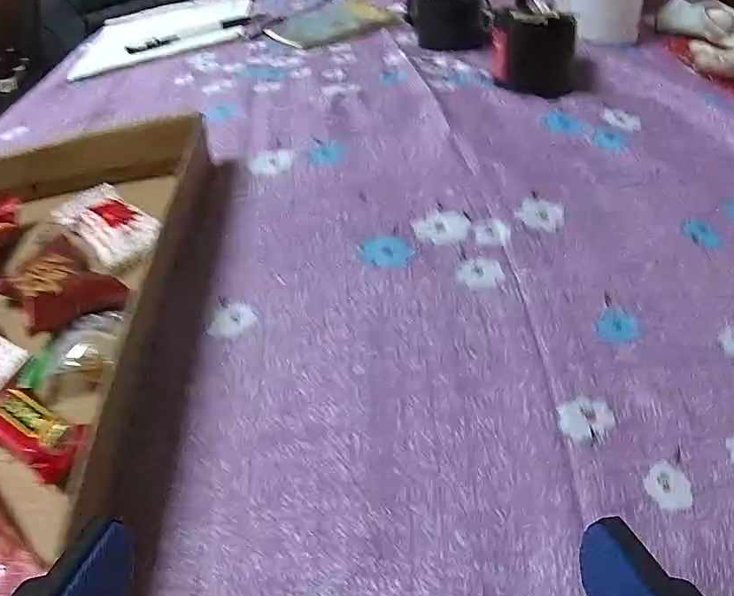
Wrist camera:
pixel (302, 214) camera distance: 264 millimetres
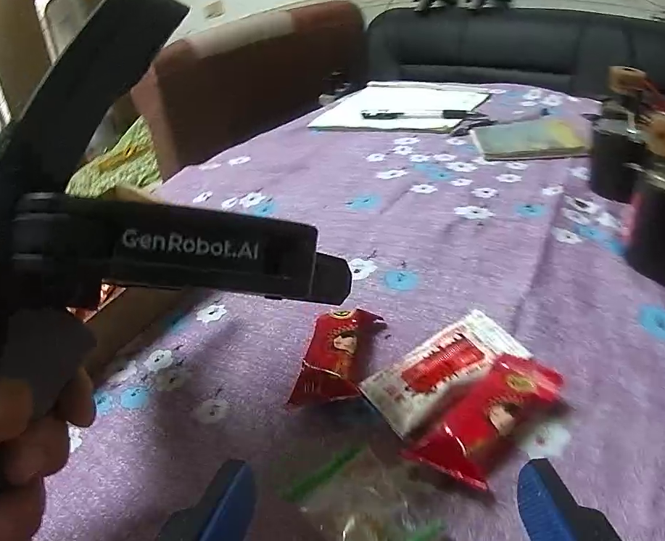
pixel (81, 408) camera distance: 136 millimetres
